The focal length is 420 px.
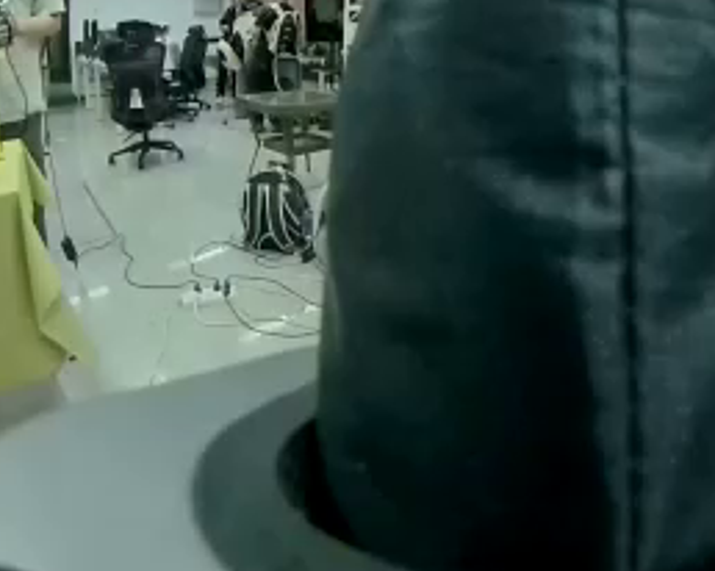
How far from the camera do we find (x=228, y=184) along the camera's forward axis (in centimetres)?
314.9

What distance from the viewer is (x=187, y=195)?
295.4 cm

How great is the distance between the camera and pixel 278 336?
1.709 metres

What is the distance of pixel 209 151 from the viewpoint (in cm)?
389.1

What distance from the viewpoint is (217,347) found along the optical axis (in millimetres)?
1675

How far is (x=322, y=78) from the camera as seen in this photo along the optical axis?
525.7cm

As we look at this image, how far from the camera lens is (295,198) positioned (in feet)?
6.894
